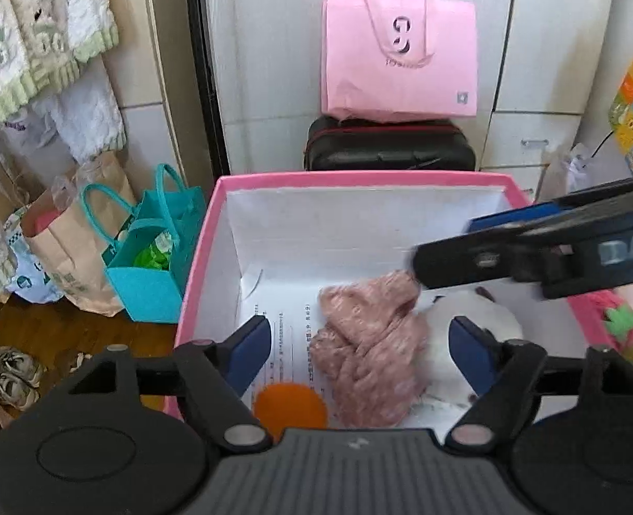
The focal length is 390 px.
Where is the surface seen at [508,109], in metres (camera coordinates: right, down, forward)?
(0.516, -0.399, 0.906)

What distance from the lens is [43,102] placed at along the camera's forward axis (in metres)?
0.723

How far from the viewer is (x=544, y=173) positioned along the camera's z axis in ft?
3.497

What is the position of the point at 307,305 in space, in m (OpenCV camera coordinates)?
(-0.008, 0.037, 0.302)

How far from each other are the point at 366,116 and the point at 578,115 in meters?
0.724

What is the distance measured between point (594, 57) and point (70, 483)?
49.28 inches

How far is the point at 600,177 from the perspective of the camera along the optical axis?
0.900m

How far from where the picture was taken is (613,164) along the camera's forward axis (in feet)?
2.738

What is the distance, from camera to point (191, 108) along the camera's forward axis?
1.046 m

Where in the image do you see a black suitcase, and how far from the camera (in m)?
(388, 151), 0.737 m

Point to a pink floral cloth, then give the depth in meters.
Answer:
(370,354), 0.200 meters

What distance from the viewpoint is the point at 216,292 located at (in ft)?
0.744

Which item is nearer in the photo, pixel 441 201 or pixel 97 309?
pixel 441 201

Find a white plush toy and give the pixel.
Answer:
[480, 319]

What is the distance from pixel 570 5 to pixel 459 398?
3.368ft

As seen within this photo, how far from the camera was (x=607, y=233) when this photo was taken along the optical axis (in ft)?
0.266

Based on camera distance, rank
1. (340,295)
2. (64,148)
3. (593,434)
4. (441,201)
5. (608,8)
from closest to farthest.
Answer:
(593,434), (340,295), (441,201), (608,8), (64,148)

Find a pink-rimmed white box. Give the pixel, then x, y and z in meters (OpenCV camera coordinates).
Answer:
(352, 180), at (0.023, -0.051, 0.249)

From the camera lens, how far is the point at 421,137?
753 mm

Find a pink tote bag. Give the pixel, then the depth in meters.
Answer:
(399, 52), 0.675 meters

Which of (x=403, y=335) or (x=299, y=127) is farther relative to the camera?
(x=299, y=127)

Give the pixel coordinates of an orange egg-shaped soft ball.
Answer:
(291, 403)

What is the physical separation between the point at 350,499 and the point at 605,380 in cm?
7.0
